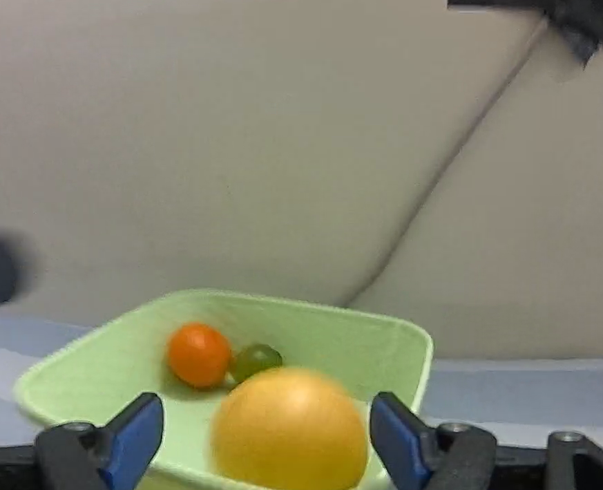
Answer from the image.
does the camera sit more than 70 cm from the spot at column 238, row 127 Answer: Nope.
camera to the spot at column 68, row 12 distance pls
No need to be exact. Answer in a sentence. Answer: The depth of the spot at column 68, row 12 is 34 cm.
At what distance from the camera does the spot at column 273, row 14 appear? No need to be exact. Answer in a sentence. Answer: By my estimate, the spot at column 273, row 14 is 33 cm from the camera.
What is the distance between the camera and the spot at column 314, row 442? No need to be exact. Answer in a sentence. Answer: From the lens, the spot at column 314, row 442 is about 19 cm away.
What's the distance from my viewpoint to the spot at column 111, row 160? No need to be exact. Answer in a sentence. Answer: The camera is separated from the spot at column 111, row 160 by 38 cm.
Estimate the distance between the camera and the spot at column 265, row 169. No need to be exact. Answer in a sentence. Answer: From where the picture was taken, the spot at column 265, row 169 is about 36 cm away.
Can you tell how far the spot at column 133, row 293 is from the camera? No need to be exact. Answer in a sentence. Answer: Along the camera's viewing axis, the spot at column 133, row 293 is 41 cm out.
Say how far the spot at column 314, row 442 is from the spot at column 273, row 14. No need to be exact. Answer in a sentence. Answer: The vector from the spot at column 314, row 442 to the spot at column 273, row 14 has a length of 27 cm.
